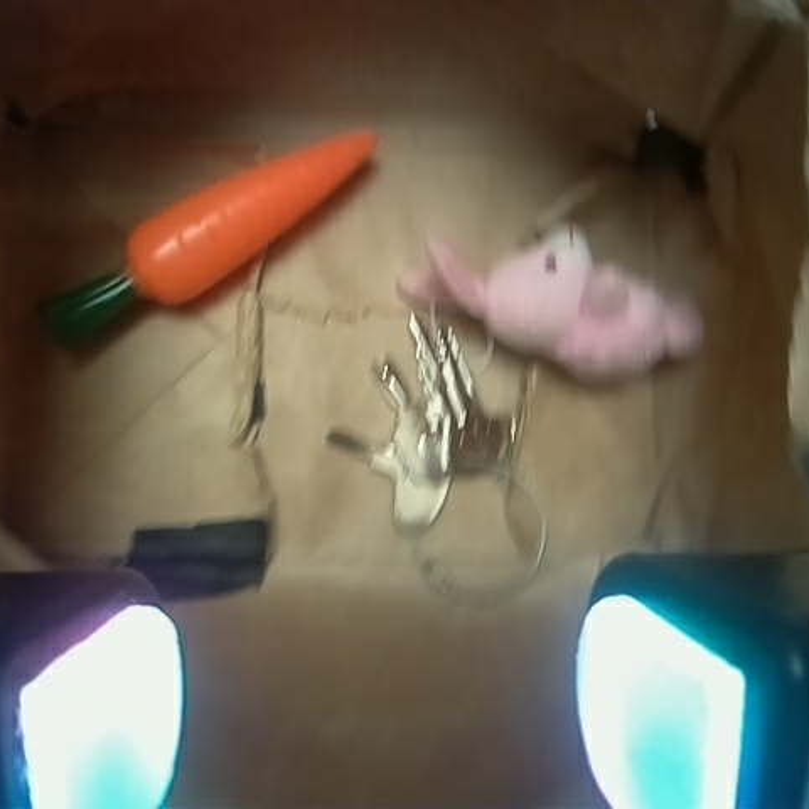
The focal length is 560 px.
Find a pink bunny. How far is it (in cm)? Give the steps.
Position in the image: (551, 304)
Opposite edges: (532, 353), (582, 235)
Size in pixels = √((582 - 532)² + (353 - 235)²) = 128 px
True size ≈ 4.2 cm
Distance from the camera = focal length × true size / size in pixels = 560 × 4.2 / 128 = 18.4 cm
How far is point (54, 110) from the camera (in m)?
0.195
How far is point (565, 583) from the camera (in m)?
0.211
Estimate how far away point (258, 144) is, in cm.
20.8
